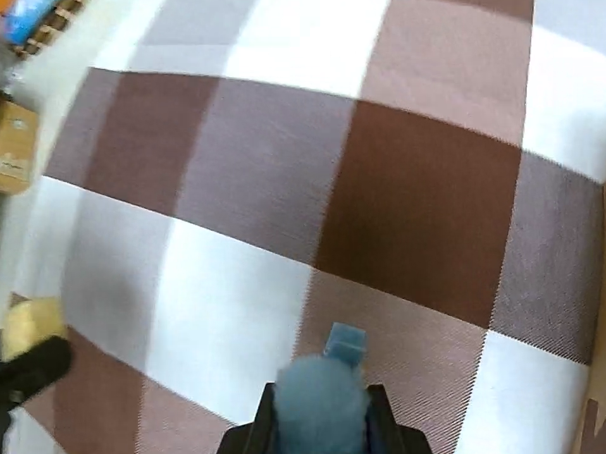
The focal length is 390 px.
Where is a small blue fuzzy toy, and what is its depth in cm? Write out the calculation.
Location: (321, 398)
Opposite edges: (276, 412), (366, 411)
Size in pixels = √((366 − 276)² + (412 − 411)²) = 90 px
True size ≈ 2.6 cm
Depth = focal length × true size / size in pixels = 390 × 2.6 / 90 = 11.3 cm
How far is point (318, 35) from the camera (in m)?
0.20
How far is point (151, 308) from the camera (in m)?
0.21
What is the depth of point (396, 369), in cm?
17.9
